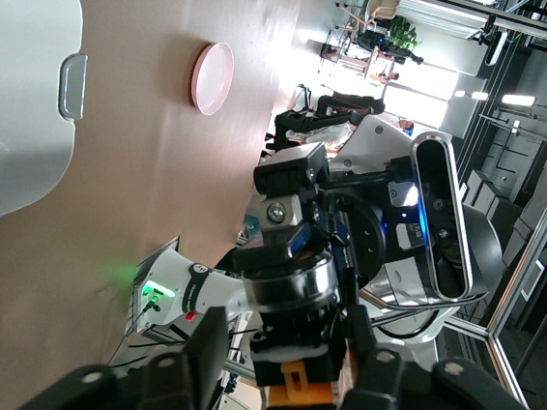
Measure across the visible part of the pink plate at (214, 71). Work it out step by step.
True size: about 17.7 cm
Opposite edges: (203, 114), (221, 42)
Size in the image = sqrt((221 - 203)^2 + (114 - 42)^2) = 74 px
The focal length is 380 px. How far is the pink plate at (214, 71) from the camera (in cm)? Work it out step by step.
Distance = focal length * true size / size in the image = 380 * 17.7 / 74 = 90.9 cm
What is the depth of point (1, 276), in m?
0.532
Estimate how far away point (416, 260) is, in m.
0.314
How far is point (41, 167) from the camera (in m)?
0.348
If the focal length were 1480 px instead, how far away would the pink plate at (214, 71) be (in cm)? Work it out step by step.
Distance = focal length * true size / size in the image = 1480 * 17.7 / 74 = 354.0 cm
